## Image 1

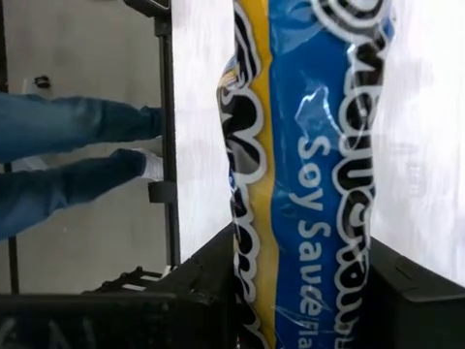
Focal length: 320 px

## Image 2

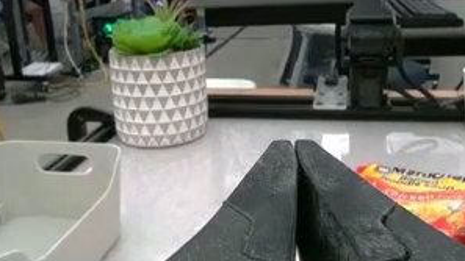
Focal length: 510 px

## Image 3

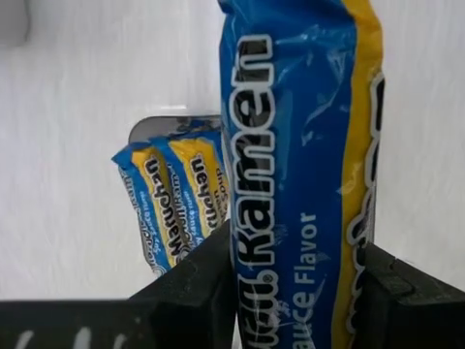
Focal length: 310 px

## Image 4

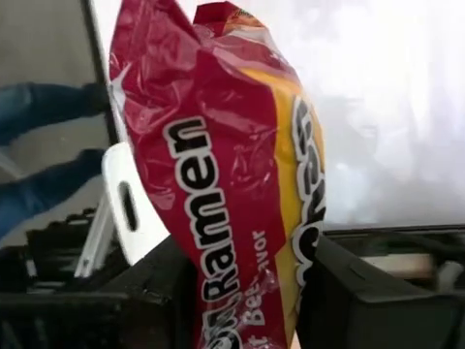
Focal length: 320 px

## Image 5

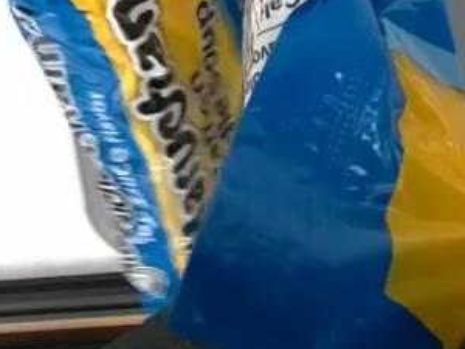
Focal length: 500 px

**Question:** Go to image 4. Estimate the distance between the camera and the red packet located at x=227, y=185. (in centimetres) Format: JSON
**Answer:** {"result_cm": 6.3}

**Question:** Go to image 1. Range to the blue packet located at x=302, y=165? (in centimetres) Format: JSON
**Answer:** {"result_cm": 5.9}

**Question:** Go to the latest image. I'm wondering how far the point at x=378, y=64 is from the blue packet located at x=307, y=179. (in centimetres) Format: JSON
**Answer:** {"result_cm": 2.0}

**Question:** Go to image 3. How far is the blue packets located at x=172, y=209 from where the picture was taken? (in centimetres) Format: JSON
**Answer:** {"result_cm": 25.0}

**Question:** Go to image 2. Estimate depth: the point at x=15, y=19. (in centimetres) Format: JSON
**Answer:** {"result_cm": 413.0}

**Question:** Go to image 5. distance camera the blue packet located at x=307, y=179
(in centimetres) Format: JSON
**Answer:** {"result_cm": 6.4}

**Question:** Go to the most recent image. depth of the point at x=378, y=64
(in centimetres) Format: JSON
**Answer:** {"result_cm": 6.8}

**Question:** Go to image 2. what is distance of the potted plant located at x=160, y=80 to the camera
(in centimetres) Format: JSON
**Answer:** {"result_cm": 65.4}

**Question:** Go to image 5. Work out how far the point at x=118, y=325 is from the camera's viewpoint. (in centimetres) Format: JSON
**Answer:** {"result_cm": 33.8}

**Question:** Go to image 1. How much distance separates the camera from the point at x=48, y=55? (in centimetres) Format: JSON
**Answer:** {"result_cm": 156.8}

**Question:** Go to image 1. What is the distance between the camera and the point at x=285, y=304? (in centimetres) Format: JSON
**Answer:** {"result_cm": 6.5}

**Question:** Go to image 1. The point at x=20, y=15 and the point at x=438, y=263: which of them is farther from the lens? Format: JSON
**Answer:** {"result": "point at x=20, y=15"}

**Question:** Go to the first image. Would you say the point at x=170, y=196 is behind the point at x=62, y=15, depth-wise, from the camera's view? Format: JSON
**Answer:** {"result": false}

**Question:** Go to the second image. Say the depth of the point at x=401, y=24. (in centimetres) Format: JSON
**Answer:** {"result_cm": 108.6}

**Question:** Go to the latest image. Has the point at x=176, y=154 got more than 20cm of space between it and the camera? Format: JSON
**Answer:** {"result": false}

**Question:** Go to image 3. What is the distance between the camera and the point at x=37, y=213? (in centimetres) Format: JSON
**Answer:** {"result_cm": 38.8}

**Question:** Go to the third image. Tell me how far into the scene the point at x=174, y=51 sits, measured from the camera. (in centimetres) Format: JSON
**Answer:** {"result_cm": 32.2}

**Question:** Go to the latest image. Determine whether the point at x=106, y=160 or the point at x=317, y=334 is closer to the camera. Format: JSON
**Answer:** {"result": "point at x=317, y=334"}

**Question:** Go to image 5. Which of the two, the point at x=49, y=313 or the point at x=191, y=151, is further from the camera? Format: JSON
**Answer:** {"result": "point at x=49, y=313"}

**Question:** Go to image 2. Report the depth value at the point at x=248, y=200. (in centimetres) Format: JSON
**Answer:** {"result_cm": 7.7}

